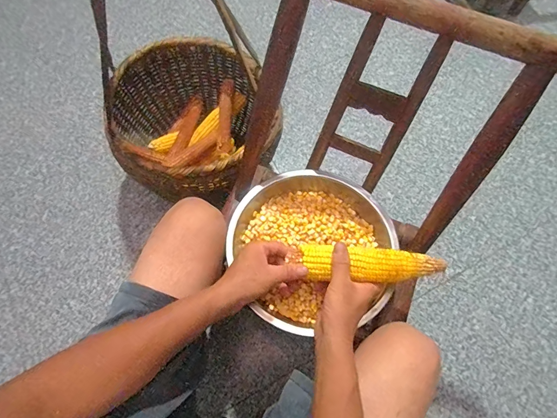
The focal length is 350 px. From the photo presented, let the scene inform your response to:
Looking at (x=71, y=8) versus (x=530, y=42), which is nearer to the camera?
(x=530, y=42)

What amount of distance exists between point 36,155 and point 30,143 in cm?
5.5

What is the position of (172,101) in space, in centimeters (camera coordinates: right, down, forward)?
(-30.0, -30.3, 96.3)

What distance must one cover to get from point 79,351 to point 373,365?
0.350 meters

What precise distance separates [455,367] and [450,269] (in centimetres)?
23.7

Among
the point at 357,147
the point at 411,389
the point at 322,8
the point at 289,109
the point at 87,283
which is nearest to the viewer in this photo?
the point at 411,389

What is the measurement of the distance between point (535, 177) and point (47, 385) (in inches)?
48.22

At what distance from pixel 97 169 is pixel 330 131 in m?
0.787

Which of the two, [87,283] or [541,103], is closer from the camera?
[87,283]

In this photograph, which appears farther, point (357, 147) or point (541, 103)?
point (541, 103)

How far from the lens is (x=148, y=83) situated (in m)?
0.876

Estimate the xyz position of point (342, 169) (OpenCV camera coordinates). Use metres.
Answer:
(0.191, -0.118, 1.044)

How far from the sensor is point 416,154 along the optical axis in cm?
105.4

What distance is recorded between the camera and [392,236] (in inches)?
23.18

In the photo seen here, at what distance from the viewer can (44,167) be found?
1021mm

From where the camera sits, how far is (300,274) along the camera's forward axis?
48.9 cm

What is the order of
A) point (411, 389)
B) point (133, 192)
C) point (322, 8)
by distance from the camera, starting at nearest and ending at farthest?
point (411, 389)
point (133, 192)
point (322, 8)

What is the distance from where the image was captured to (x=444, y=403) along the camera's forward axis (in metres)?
0.810

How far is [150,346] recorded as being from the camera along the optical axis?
1.299ft

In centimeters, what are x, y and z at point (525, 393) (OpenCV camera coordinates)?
(56.9, 42.6, 81.8)

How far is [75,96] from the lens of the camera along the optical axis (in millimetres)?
1143

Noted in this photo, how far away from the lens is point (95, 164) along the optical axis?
1.038 meters

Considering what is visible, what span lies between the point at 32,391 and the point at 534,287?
106.1 centimetres
